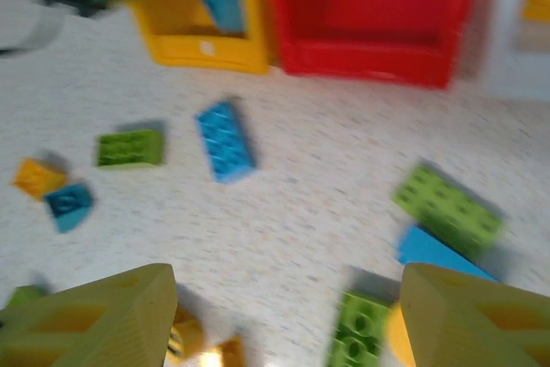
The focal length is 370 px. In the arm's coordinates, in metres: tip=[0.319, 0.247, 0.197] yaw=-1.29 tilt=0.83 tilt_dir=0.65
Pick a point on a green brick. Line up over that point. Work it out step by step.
Green brick: pixel (450, 214)
Where the gripper would land: (381, 267)
Gap right in the picture ≈ 0.048 m
Gap up in the picture ≈ 0.032 m
Picture right, in the arm's axes = (cos(yaw), sin(yaw)) = (cos(-1.29), sin(-1.29)) = (0.277, -0.961)
Picture up, in the arm's axes = (-sin(yaw), cos(yaw)) = (0.961, 0.277)
Move = gap right × picture right + gap up × picture up = 0.048 × (0.277, -0.961) + 0.032 × (0.961, 0.277) = (0.044, -0.037) m
Target = tip + move = (0.319, 0.247) + (0.044, -0.037) = (0.363, 0.210) m
Length of the move = √(0.044² + (-0.037)²) = 0.057 m
Lined up before the move (within 0.02 m)? 0.057 ≥ 0.02, so no
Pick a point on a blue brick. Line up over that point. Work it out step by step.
Blue brick: pixel (225, 144)
Where the gripper would land: (381, 267)
Gap right in the picture ≈ -0.111 m
Gap up in the picture ≈ 0.095 m
Picture right, in the arm's axes = (cos(yaw), sin(yaw)) = (cos(-1.29), sin(-1.29)) = (0.277, -0.961)
Picture up, in the arm's axes = (-sin(yaw), cos(yaw)) = (0.961, 0.277)
Move = gap right × picture right + gap up × picture up = -0.111 × (0.277, -0.961) + 0.095 × (0.961, 0.277) = (0.061, 0.133) m
Target = tip + move = (0.319, 0.247) + (0.061, 0.133) = (0.380, 0.380) m
Length of the move = √(0.061² + 0.133²) = 0.146 m
Lined up before the move (within 0.02 m)? 0.146 ≥ 0.02, so no
